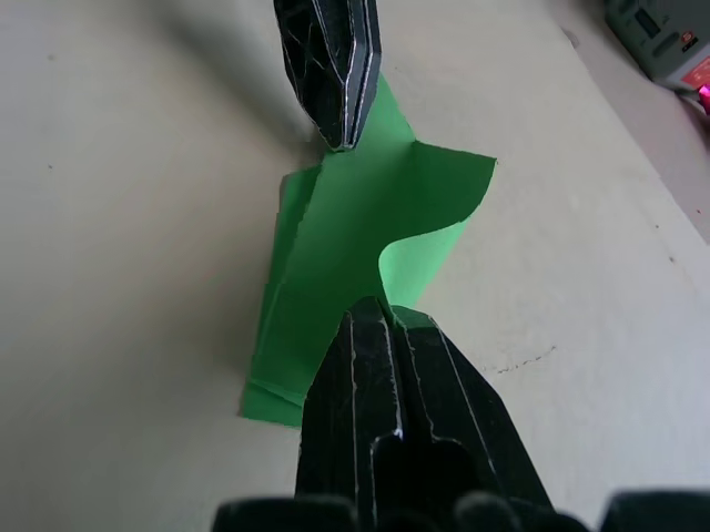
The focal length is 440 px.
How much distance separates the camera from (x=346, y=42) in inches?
5.13

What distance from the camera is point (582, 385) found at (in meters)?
0.154

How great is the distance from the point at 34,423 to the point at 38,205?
1.93 inches

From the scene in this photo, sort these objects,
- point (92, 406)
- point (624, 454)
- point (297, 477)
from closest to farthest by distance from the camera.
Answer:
point (297, 477), point (92, 406), point (624, 454)

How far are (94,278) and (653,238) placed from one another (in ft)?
0.891

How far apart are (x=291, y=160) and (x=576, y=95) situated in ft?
0.822

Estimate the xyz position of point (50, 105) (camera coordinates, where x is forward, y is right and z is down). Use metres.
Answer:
(0.112, -0.079, -0.041)

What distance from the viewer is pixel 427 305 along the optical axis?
139 millimetres

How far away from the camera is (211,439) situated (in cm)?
9.1

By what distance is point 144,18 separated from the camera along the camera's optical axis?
0.474 ft

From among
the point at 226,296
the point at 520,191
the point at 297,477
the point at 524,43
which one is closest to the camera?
the point at 297,477

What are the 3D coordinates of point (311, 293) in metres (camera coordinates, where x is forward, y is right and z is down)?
(0.121, -0.012, 0.008)

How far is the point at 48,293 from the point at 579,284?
0.188 metres

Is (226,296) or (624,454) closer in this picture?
(226,296)

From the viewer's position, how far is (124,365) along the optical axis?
3.54 inches

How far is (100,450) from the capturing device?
0.265 ft

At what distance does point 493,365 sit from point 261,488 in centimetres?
8.2

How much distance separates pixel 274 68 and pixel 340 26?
0.043 meters

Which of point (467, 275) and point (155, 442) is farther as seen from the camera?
point (467, 275)

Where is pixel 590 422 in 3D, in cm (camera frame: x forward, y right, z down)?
(14.6, 8.0, 5.4)

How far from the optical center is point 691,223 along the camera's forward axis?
0.280m

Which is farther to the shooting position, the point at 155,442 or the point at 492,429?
the point at 155,442

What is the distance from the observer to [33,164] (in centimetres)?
10.2
